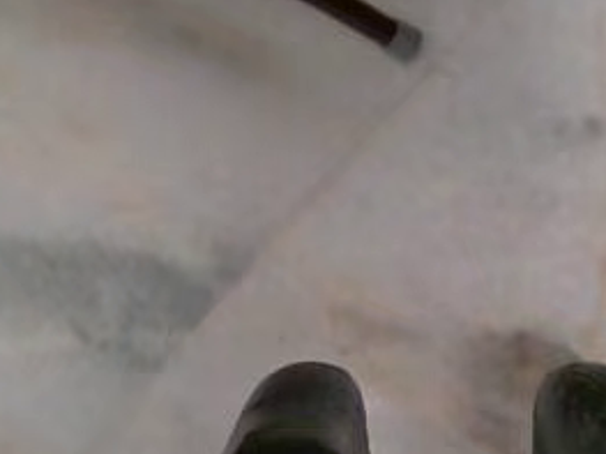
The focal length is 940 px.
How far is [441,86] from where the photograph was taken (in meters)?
0.72

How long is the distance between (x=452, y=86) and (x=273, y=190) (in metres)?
0.16

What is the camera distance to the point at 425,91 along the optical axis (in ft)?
2.37

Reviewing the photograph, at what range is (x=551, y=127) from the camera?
71.5cm

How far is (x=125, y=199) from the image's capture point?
27.62 inches

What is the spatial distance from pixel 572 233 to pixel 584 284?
0.128 ft

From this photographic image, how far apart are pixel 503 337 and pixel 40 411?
1.111 feet

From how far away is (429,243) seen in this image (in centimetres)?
69.3

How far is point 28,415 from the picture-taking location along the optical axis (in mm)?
660

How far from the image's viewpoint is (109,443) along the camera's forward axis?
25.77 inches

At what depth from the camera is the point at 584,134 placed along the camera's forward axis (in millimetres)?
713

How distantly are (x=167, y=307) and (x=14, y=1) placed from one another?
270 millimetres

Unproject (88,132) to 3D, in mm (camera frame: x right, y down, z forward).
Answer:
(-161, -69, 715)

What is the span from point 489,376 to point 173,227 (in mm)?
256

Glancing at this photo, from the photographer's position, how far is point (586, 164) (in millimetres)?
707

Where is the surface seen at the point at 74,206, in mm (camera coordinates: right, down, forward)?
(-169, -14, 700)

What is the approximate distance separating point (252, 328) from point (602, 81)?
12.86 inches

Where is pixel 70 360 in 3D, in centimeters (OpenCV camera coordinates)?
(-16.8, 9.7, 67.0)
